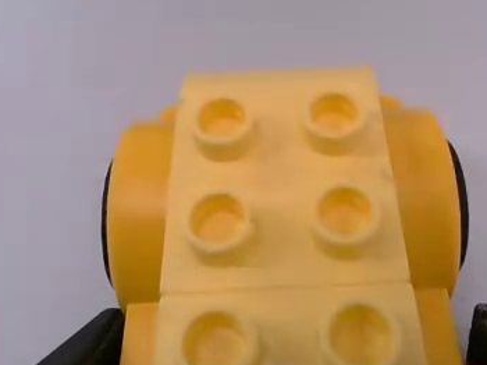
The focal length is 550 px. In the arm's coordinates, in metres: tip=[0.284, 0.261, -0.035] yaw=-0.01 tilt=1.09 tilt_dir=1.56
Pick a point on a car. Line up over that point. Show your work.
Car: pixel (291, 218)
Spot straight below the gripper: (299, 339)
Offset right in the image ≈ -0.001 m
Offset up in the image ≈ 0.006 m
Image right, in the arm's axes = (cos(yaw), sin(yaw)) = (cos(-0.01), sin(-0.01)) = (1.000, -0.010)
Image up, in the arm's axes = (-sin(yaw), cos(yaw)) = (0.010, 1.000)
Move = offset right × image right + offset up × image up = -0.001 × (1.000, -0.010) + 0.006 × (0.010, 1.000) = (-0.001, 0.006) m
Target = tip + move = (0.284, 0.261) + (-0.001, 0.006) = (0.283, 0.267) m
Distance to move = √((-0.001)² + 0.006²) = 0.006 m
Already lined up (within 0.02 m)? 0.006 < 0.02, so yes
